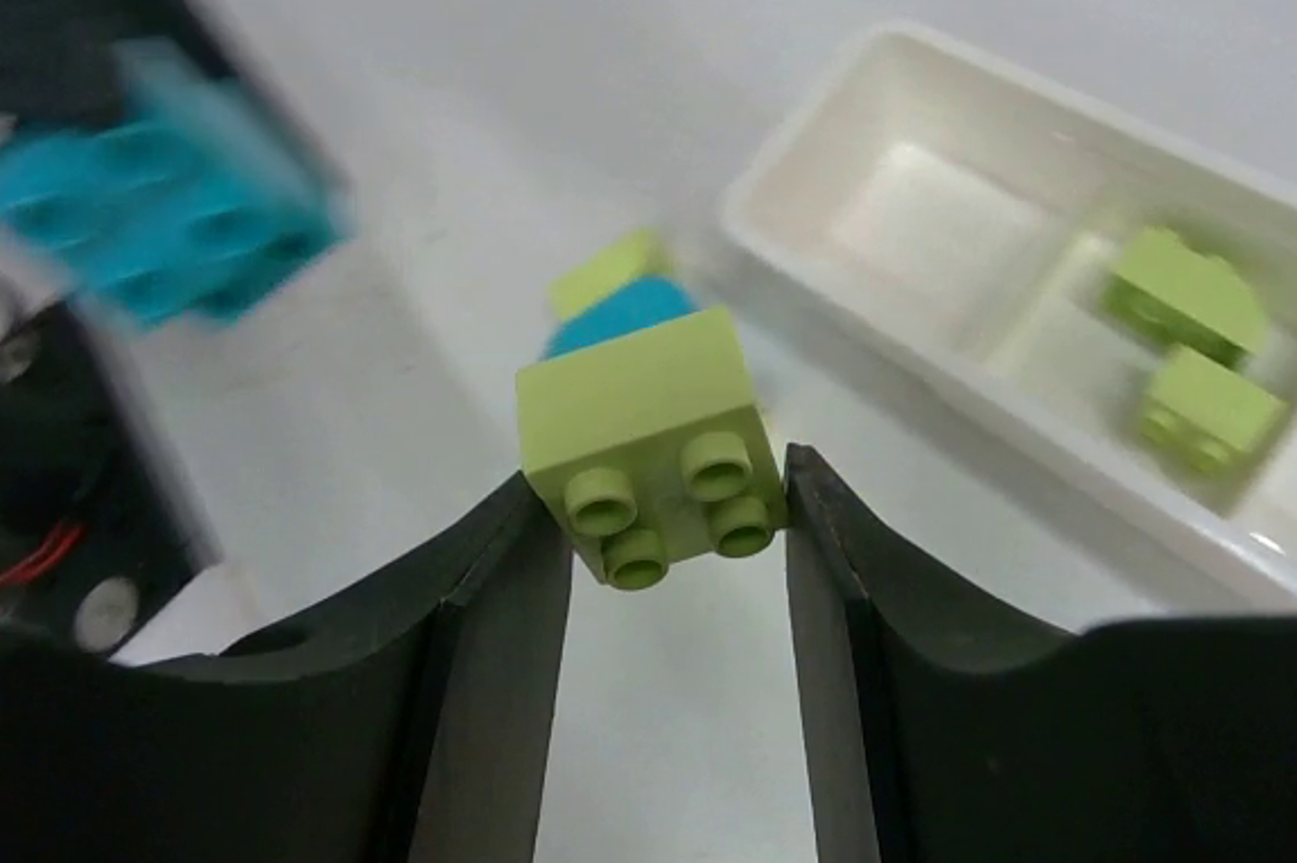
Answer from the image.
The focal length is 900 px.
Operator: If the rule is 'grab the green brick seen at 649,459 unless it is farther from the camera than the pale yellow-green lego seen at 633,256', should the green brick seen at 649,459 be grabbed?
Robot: yes
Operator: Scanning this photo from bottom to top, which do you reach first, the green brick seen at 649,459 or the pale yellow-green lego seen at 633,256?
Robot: the green brick
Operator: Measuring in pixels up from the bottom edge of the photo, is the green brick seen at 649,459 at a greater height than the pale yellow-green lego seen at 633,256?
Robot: no
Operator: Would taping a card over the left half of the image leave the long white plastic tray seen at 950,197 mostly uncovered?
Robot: yes
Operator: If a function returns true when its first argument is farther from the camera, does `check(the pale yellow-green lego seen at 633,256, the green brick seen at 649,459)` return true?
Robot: yes
